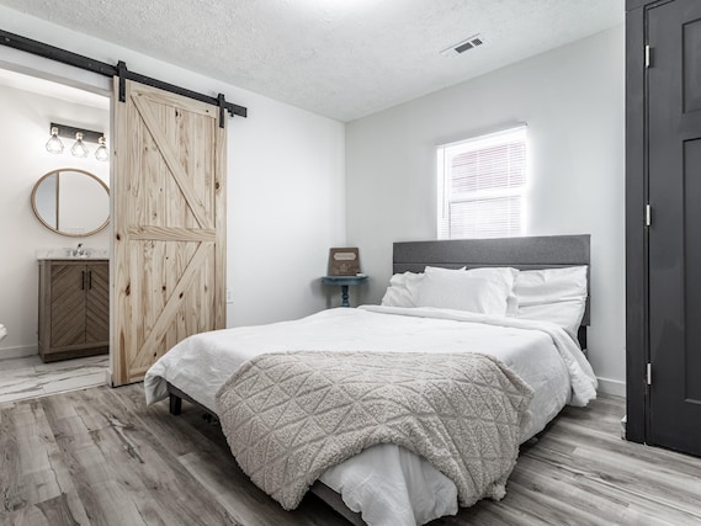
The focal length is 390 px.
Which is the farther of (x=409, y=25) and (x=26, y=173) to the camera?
(x=26, y=173)

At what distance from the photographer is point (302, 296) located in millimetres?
4395

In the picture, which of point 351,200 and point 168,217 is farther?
point 351,200

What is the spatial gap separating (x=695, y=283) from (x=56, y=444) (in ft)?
11.1

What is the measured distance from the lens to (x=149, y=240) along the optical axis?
10.4 feet

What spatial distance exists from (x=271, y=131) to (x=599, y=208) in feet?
10.00

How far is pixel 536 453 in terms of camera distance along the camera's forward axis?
6.72 ft

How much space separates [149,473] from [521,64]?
3.90 meters

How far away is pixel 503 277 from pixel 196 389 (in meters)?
2.35

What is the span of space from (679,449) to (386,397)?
68.6 inches

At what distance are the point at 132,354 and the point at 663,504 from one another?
10.9ft

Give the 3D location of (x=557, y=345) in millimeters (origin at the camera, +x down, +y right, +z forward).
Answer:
(495, 1238, 2417)

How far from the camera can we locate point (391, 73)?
3582 mm

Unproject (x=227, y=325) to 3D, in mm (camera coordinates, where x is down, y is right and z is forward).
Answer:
(604, -1188, 3735)

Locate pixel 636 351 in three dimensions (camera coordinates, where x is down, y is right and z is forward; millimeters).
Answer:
(477, 1533, 2184)

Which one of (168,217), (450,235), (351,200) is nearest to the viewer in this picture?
(168,217)

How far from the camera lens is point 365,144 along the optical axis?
462cm

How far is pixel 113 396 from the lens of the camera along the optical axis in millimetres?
2803

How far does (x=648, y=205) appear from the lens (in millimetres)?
2148

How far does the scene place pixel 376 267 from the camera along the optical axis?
14.8ft

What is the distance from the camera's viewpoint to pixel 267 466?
4.93 feet

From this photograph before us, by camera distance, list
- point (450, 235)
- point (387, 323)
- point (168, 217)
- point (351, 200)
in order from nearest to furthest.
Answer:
1. point (387, 323)
2. point (168, 217)
3. point (450, 235)
4. point (351, 200)

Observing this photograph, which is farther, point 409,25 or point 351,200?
point 351,200
